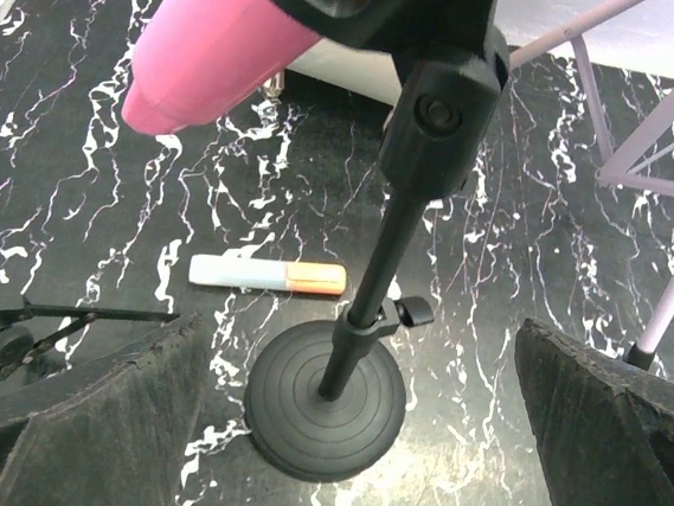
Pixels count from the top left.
nearer of pixel (575, 289) and pixel (244, 58): pixel (244, 58)
pixel (139, 478) distance from viewpoint (m): 0.105
measured depth of pixel (95, 287) (m): 0.384
pixel (241, 0) depth value (m): 0.110
